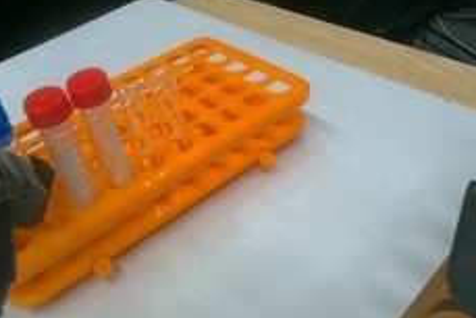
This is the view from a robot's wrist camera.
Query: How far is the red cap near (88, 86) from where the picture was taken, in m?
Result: 0.214 metres, roughly.
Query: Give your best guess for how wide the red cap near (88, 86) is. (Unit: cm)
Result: Approximately 2.0 centimetres.
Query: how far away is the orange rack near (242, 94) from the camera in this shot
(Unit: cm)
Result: 31.9 centimetres or so.
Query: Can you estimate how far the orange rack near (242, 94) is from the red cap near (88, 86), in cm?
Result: 13.7 centimetres or so.
